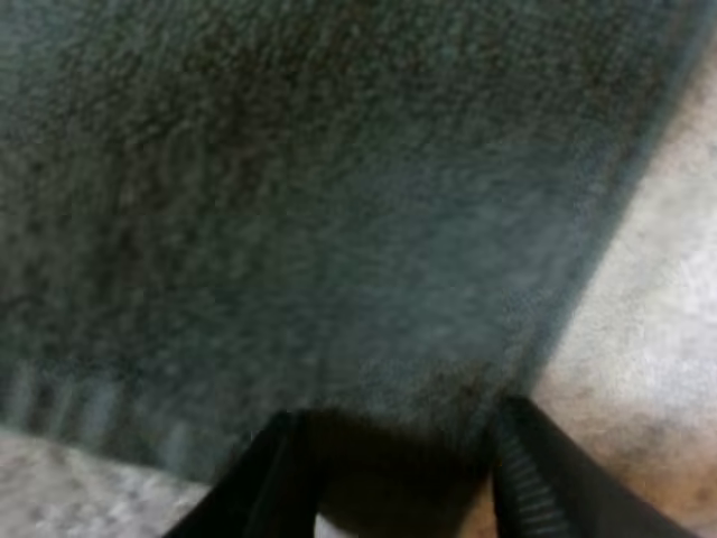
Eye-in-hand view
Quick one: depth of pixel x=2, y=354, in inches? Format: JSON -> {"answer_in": 4.3}
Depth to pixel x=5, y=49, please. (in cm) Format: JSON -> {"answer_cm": 10.5}
